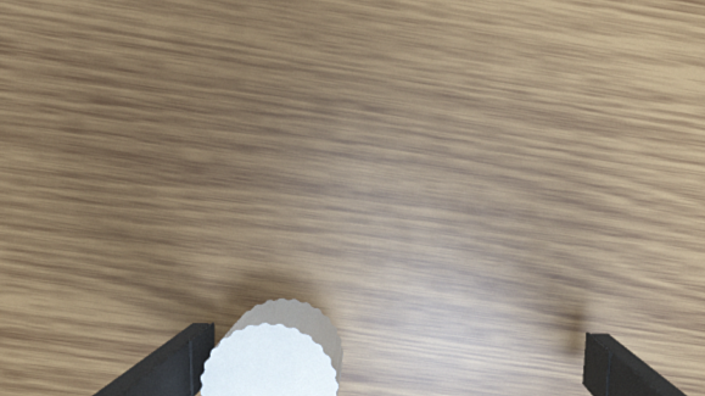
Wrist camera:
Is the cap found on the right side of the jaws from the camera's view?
no
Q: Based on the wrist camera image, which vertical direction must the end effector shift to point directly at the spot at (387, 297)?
up
